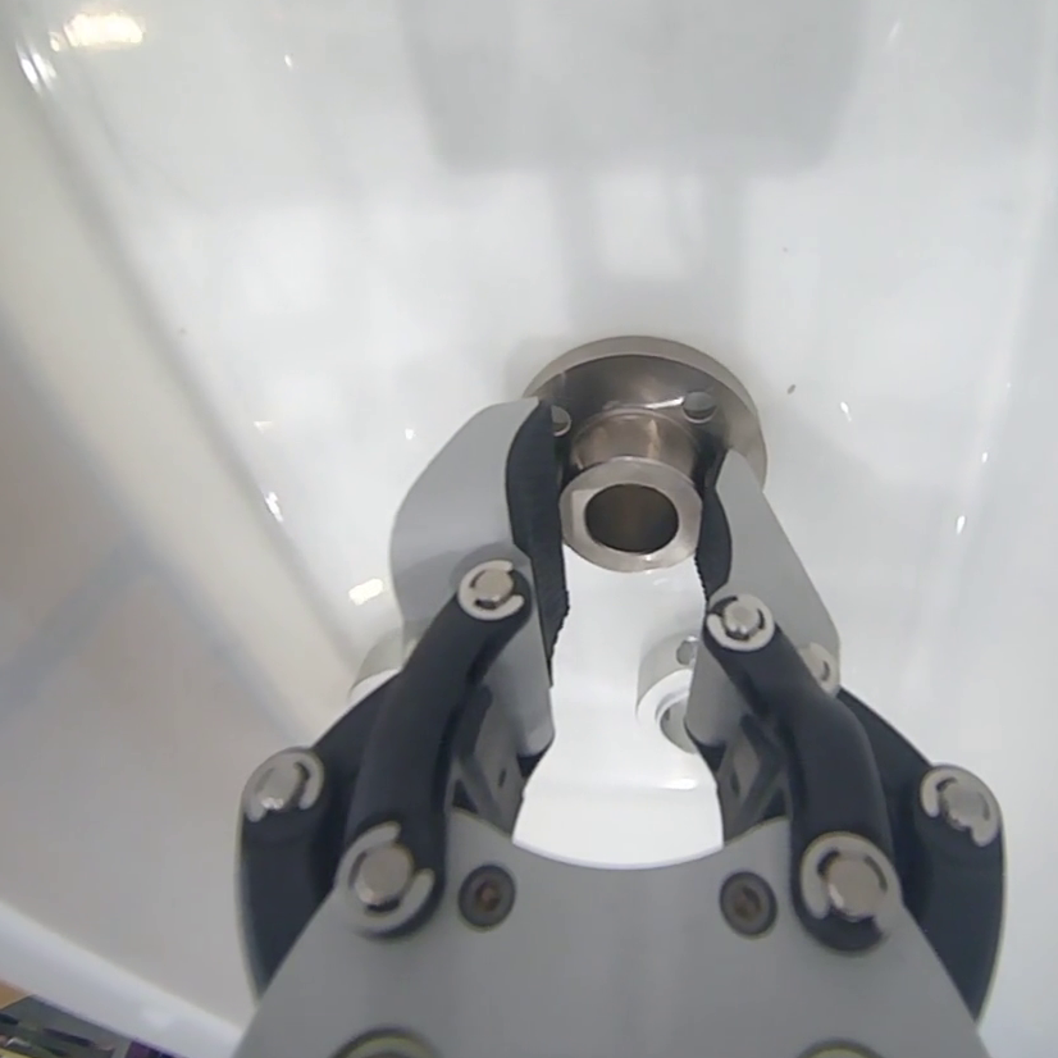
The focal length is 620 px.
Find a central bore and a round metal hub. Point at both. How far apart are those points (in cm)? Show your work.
Central bore: at (635, 520), depth ≈ 12.5 cm
Round metal hub: at (641, 413), depth ≈ 12.2 cm
Gap in the image plane ≈ 2.2 cm
Depth gap = 12.5 - 12.2 = 0.3 cm
Straight-line distance = √(gap in the image plane² + depth gap²) = √(2.2² + 0.3²) = 2.2 cm
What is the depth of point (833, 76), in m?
0.090
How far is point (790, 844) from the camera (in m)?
0.063
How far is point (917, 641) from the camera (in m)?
0.162
